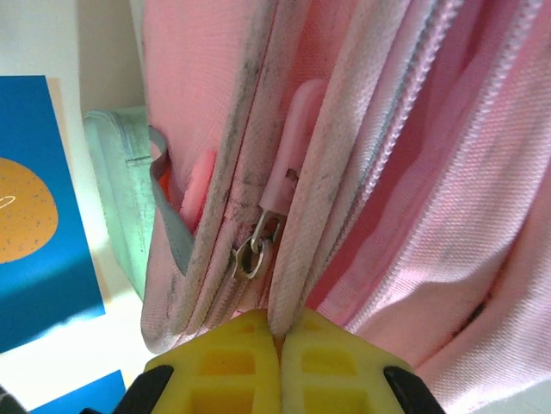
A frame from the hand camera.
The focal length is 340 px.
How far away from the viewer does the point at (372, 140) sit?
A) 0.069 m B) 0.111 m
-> A
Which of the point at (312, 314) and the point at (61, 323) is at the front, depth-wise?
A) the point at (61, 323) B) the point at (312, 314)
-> B
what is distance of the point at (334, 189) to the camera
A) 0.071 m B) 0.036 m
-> A
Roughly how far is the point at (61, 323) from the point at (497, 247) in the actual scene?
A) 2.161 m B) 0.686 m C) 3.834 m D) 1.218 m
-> B
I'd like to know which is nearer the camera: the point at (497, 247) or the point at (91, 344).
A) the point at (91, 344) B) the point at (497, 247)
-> B
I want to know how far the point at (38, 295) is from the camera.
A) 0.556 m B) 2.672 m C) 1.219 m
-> A
